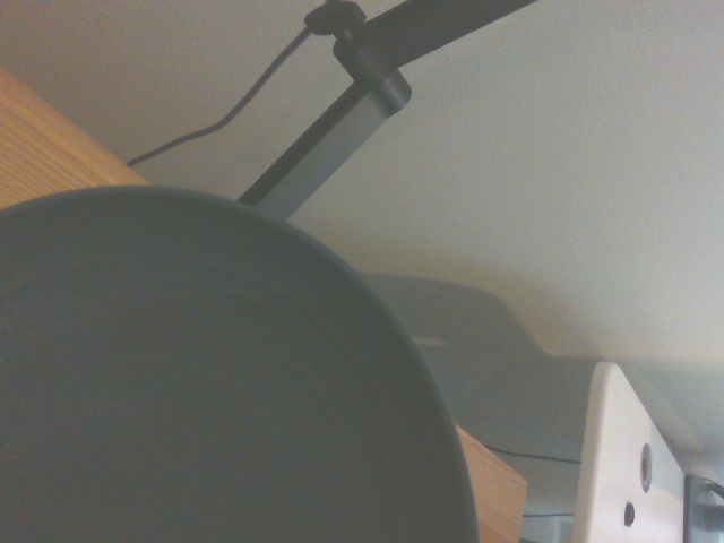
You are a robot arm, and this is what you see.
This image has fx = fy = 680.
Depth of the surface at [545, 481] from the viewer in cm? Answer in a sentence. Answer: It's 165.4 cm away.
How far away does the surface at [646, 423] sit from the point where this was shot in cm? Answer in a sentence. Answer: I'd estimate 96.6 cm.
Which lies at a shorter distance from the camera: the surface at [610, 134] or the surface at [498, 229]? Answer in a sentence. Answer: It's the surface at [610, 134].
